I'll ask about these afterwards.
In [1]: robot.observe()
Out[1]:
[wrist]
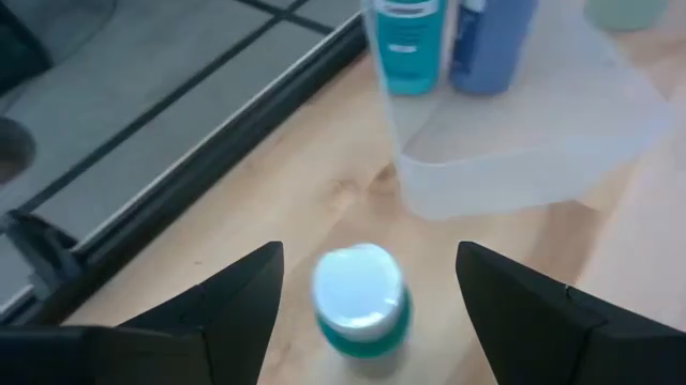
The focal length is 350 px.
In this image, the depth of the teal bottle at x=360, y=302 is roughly 12.8 centimetres.
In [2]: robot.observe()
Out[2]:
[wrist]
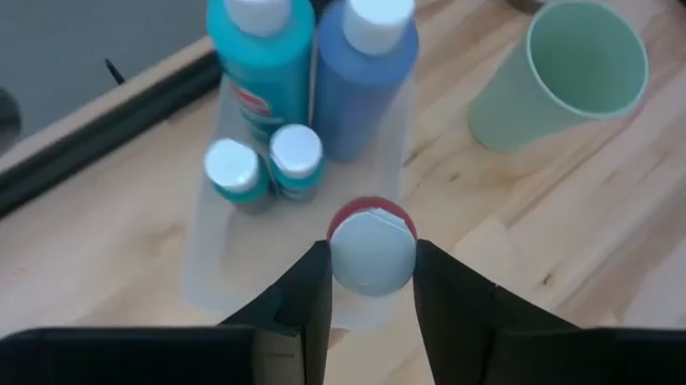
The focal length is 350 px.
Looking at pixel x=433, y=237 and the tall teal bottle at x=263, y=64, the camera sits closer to the tall teal bottle at x=263, y=64.
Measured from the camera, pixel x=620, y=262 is 30.7 centimetres away.
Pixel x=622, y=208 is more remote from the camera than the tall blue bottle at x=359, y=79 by 15.6 centimetres.
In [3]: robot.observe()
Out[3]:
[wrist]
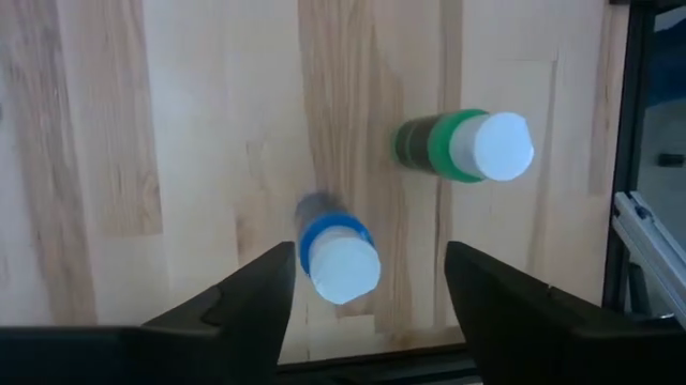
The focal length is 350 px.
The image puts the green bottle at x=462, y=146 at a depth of 14.5 centimetres.
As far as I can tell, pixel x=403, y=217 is 24.5 centimetres from the camera.
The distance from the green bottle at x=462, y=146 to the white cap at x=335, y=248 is 6.8 centimetres.
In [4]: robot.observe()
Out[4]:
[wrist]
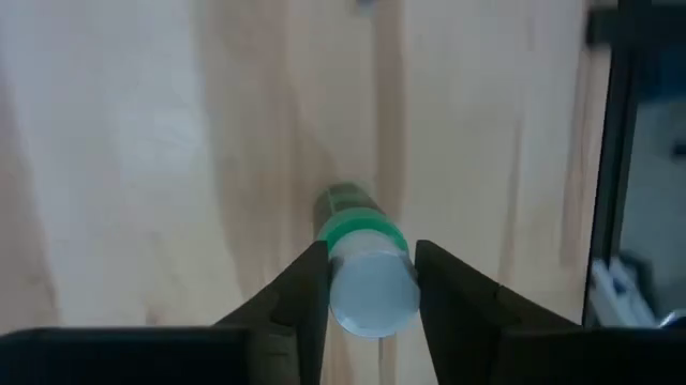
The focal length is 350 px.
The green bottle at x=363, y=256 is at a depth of 9.5 centimetres.
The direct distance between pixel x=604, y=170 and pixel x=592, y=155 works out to 1.3 centimetres.
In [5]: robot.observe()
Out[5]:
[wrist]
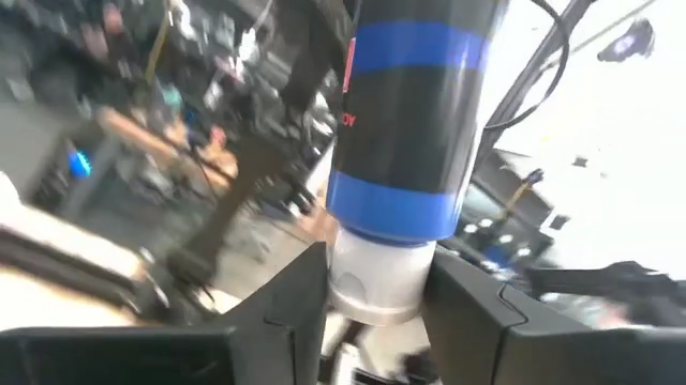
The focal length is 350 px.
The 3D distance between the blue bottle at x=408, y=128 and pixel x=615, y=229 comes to 354.1 centimetres.
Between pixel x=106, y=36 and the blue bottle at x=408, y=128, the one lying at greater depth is pixel x=106, y=36.
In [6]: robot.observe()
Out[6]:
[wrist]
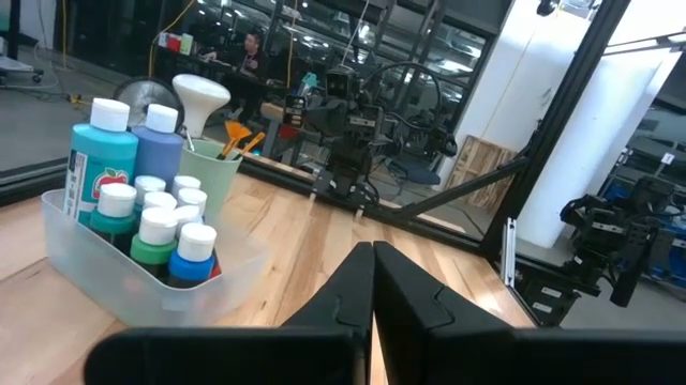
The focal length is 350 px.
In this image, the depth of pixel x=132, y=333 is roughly 3.4 centimetres.
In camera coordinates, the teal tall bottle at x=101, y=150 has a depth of 29.4 centimetres.
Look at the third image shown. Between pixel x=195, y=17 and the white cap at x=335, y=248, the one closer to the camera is the white cap at x=335, y=248.
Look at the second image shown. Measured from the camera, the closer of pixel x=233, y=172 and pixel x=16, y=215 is pixel x=233, y=172.
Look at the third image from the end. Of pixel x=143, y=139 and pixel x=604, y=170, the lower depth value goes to pixel x=143, y=139.
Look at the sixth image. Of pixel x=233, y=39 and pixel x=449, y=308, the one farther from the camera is pixel x=233, y=39.
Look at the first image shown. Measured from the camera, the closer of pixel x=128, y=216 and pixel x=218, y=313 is pixel x=218, y=313.
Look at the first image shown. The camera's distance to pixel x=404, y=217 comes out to 22.2 centimetres.
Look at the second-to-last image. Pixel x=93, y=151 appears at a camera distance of 219.8 centimetres.
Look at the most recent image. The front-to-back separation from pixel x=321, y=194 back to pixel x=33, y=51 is 300.9 centimetres.
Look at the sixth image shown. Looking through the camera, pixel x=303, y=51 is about 422.0 centimetres away.
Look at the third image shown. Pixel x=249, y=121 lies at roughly 21.8 centimetres from the camera.
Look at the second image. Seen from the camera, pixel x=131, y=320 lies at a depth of 25.4 centimetres.
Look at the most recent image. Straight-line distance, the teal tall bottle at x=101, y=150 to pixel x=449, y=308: 32.9 centimetres.
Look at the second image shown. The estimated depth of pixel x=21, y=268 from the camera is 25.2 centimetres.
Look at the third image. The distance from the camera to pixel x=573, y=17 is 24.5 centimetres.
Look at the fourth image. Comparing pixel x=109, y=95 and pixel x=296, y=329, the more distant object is pixel x=109, y=95.
